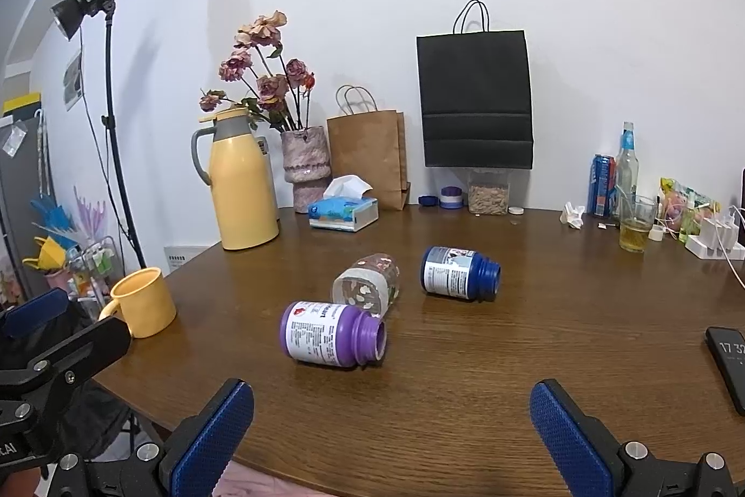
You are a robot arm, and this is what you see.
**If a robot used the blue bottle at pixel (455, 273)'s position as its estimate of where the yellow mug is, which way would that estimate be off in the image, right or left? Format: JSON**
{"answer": "right"}

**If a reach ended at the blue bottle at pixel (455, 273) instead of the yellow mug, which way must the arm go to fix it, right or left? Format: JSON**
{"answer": "left"}

